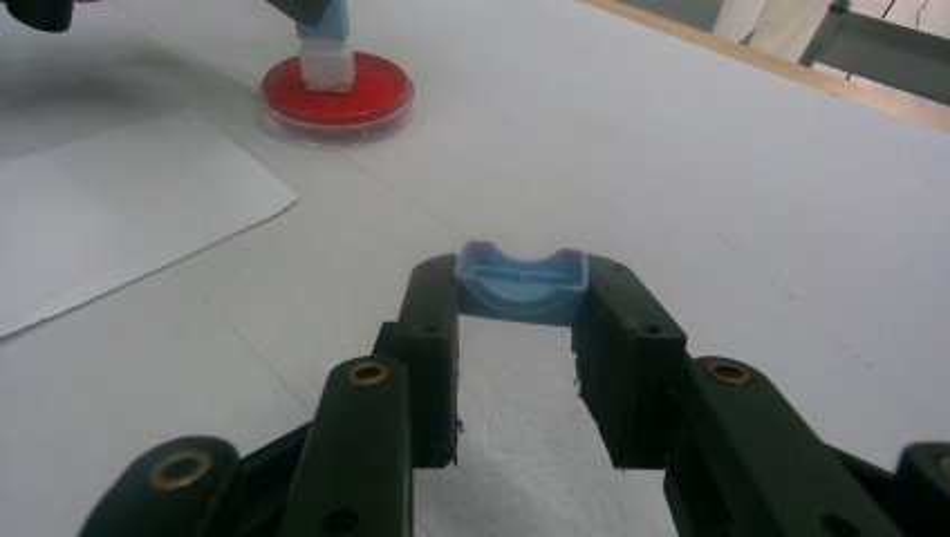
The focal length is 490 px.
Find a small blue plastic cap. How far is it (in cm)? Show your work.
Location: (525, 291)
Endpoints: (454, 278), (586, 289)
Apparent size = sqrt((586 - 454)^2 + (289 - 278)^2) = 132 px
True size ≈ 2.2 cm
Depth = focal length * true size / apparent size = 490 * 2.2 / 132 = 8.2 cm
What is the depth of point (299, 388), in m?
0.152
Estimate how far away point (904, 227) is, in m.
0.238
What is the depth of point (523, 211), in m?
0.220
